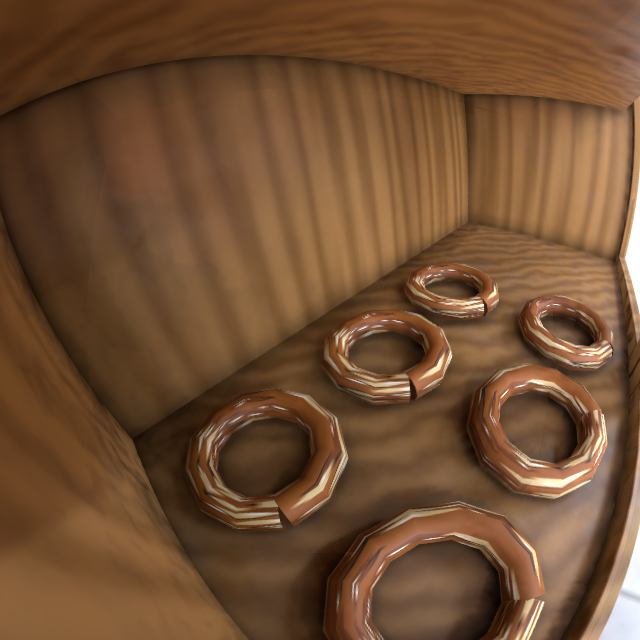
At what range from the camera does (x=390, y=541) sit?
0.449 ft

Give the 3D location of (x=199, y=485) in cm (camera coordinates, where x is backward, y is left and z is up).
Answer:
(-18.3, 8.9, -12.2)

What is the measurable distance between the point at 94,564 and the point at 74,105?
11.18 inches

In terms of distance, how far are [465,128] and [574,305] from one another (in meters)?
0.492

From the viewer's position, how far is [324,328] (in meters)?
0.374

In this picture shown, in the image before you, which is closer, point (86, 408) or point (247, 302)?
point (86, 408)

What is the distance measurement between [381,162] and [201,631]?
508 millimetres

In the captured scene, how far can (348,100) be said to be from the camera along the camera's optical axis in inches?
11.90

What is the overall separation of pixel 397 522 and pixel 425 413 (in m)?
0.114

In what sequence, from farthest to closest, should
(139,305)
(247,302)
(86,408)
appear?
(247,302) > (139,305) > (86,408)

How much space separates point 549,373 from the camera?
21.3 centimetres

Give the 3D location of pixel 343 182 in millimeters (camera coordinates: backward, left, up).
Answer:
(-346, -30, 173)

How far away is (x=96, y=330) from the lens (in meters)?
0.206

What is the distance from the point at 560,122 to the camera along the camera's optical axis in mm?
366

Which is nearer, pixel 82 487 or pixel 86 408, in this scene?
pixel 82 487

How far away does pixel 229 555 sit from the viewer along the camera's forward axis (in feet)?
0.518

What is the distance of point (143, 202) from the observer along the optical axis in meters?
0.202

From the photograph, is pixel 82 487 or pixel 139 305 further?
pixel 139 305

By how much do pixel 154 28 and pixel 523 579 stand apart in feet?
1.295

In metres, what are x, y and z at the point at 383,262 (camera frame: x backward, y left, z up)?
(-0.459, -0.101, 0.092)

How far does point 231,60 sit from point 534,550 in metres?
0.448

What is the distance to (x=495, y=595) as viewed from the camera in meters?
0.104

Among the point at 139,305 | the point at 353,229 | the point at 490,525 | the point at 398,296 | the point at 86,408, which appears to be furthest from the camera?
the point at 398,296
